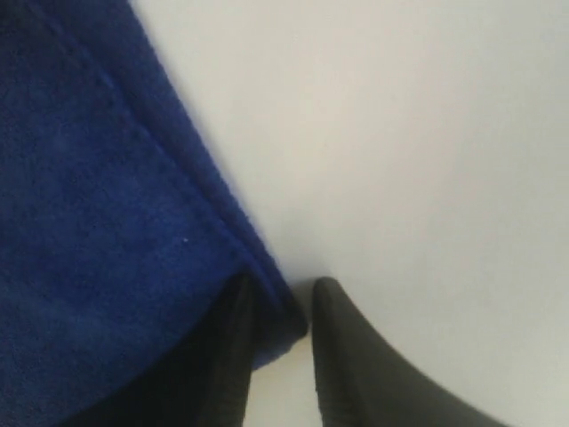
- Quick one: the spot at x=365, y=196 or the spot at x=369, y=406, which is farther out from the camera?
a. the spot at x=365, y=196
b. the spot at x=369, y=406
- a
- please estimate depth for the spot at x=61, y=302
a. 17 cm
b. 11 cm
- b
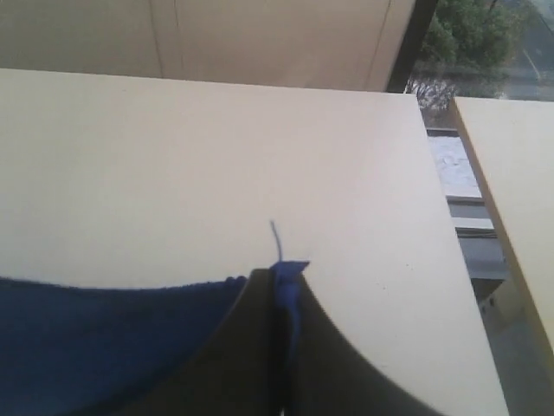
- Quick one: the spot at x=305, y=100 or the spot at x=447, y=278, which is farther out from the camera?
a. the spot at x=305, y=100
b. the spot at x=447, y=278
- a
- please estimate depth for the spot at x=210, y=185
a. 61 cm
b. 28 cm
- a
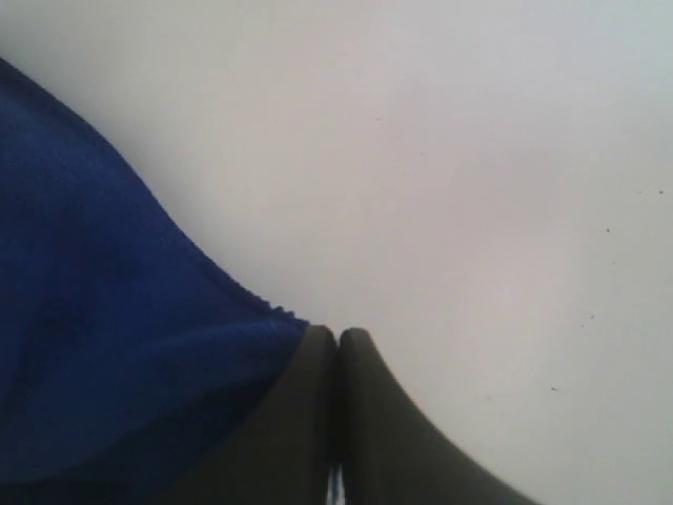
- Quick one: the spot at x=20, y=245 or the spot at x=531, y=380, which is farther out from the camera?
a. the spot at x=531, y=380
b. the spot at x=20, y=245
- a
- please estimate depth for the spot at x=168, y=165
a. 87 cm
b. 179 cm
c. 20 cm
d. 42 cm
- c
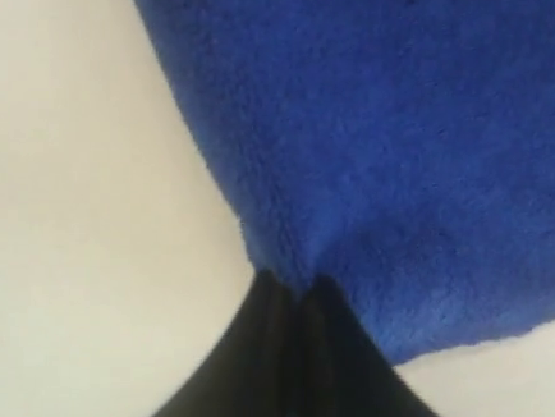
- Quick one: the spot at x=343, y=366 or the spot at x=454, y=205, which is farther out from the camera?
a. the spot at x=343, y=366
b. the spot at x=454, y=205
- b
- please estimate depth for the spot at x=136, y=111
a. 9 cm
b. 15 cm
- b
